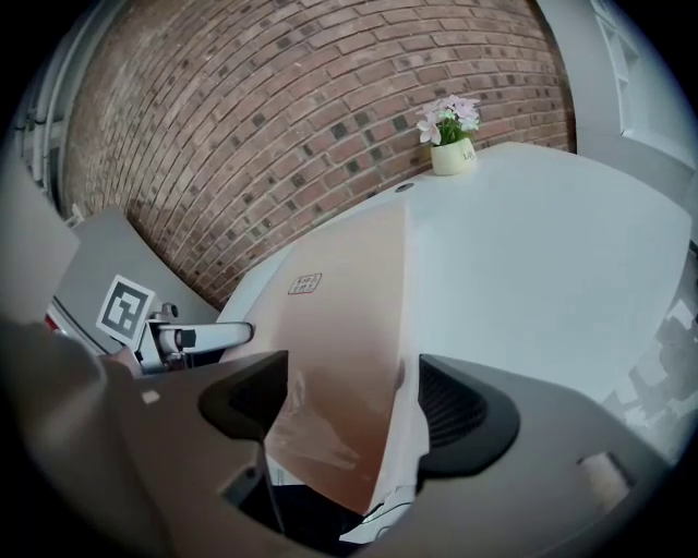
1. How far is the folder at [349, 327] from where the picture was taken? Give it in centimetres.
It's 10.5 cm away.
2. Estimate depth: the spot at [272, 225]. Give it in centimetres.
About 56.6 cm.
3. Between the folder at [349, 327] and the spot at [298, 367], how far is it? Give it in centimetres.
Looks like 4.6 cm.
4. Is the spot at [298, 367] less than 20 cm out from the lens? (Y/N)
Y
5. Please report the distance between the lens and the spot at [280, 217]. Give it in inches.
That's 21.7 in.
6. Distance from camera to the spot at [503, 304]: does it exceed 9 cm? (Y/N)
Y
